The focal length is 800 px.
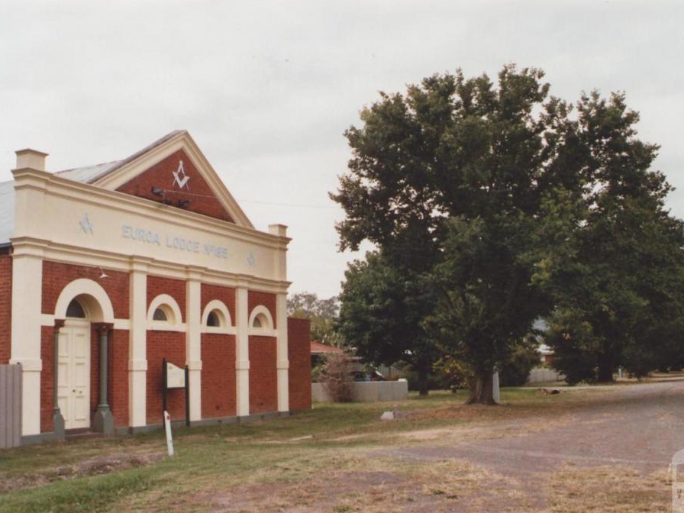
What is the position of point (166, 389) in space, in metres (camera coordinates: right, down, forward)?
(-4.69, 3.55, 21.31)

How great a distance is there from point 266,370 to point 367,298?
1382 centimetres

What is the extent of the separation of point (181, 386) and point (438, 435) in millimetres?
7857

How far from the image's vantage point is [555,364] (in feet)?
169

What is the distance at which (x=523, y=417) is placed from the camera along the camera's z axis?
2189 cm

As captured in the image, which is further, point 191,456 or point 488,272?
point 488,272

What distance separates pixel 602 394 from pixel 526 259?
48.7 feet

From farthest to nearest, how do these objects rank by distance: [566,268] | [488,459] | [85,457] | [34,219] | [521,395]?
[521,395] → [566,268] → [34,219] → [85,457] → [488,459]

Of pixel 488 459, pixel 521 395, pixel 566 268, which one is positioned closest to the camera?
pixel 488 459

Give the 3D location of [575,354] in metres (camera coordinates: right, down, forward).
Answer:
(14.66, 6.17, 49.98)

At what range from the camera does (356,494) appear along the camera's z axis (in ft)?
31.4

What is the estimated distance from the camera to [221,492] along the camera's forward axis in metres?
10.2

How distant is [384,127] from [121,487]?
55.7ft

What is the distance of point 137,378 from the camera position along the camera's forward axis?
67.6 ft

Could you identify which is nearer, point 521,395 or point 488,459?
point 488,459

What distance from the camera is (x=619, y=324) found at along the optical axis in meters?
37.6

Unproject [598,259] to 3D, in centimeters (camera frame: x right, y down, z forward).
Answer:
(800, 11, 2477)

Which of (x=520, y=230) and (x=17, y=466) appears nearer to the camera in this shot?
(x=17, y=466)

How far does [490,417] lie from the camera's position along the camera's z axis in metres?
22.3

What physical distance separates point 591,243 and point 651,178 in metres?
3.67

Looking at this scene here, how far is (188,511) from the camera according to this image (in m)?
9.16

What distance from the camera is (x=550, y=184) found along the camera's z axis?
86.0 feet

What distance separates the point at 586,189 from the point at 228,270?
11952 millimetres
